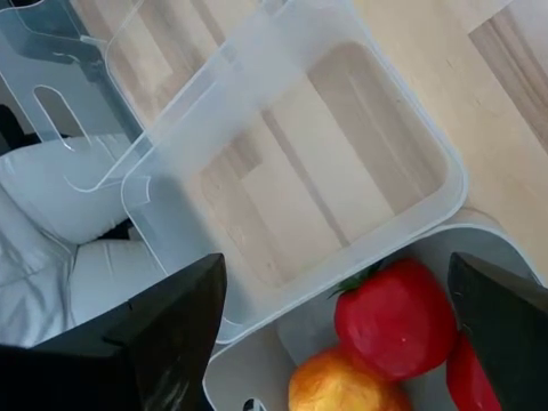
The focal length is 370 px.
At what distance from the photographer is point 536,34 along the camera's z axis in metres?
0.18

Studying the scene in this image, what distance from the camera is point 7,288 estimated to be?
2.377 ft

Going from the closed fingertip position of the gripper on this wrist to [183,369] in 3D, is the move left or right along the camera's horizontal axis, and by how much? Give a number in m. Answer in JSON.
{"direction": "left", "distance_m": 0.039}

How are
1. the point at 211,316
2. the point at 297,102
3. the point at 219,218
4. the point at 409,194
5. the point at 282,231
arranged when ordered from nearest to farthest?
1. the point at 211,316
2. the point at 409,194
3. the point at 297,102
4. the point at 282,231
5. the point at 219,218

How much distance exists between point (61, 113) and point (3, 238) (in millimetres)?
602

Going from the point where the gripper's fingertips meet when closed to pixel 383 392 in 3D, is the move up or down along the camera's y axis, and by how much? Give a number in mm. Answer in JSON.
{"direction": "down", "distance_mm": 94}

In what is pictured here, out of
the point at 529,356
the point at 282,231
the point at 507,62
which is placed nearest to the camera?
the point at 529,356

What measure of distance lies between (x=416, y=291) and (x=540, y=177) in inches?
3.82

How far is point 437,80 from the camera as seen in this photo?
0.21m

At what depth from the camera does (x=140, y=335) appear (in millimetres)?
64

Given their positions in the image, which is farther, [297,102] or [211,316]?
[297,102]

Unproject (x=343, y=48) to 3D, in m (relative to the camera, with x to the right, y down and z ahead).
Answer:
(0.045, -0.101, 0.233)

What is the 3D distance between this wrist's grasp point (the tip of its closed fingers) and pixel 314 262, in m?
0.17

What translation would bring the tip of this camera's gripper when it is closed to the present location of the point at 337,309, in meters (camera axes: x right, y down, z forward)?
(0.018, 0.042, 0.105)

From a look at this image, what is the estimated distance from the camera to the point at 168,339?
2.84 inches

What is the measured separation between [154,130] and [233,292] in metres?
0.14

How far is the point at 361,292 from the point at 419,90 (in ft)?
0.41

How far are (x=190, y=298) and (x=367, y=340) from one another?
147 mm

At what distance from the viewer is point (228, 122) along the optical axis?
0.896 ft

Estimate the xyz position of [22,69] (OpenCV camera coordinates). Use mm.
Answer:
(-178, -97, 275)

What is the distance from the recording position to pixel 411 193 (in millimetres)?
229

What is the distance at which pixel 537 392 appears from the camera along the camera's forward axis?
0.07 meters

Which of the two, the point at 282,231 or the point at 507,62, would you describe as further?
the point at 282,231

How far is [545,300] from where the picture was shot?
0.227ft

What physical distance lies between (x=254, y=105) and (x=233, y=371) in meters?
0.19

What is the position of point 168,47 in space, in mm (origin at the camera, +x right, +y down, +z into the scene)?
(-83, -125, 298)
